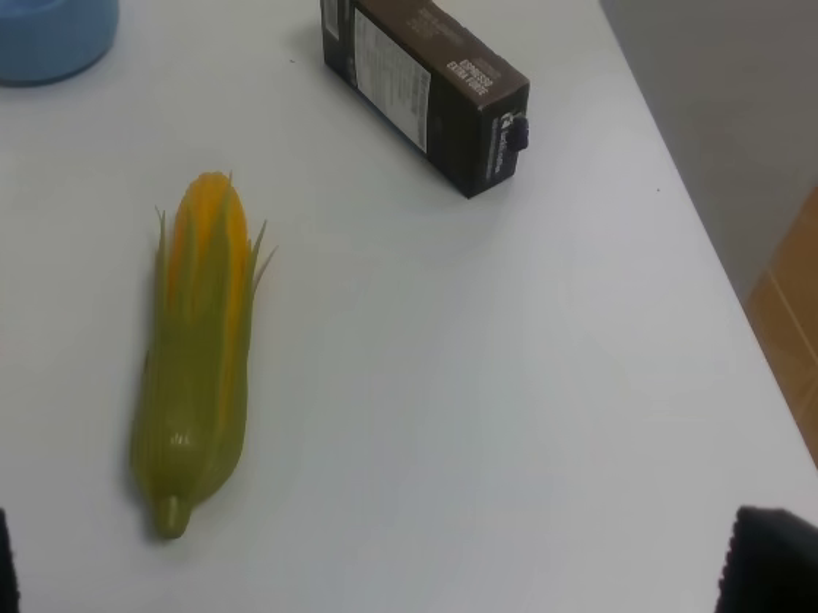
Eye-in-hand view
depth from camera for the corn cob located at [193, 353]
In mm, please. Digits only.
381

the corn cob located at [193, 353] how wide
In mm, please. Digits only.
45

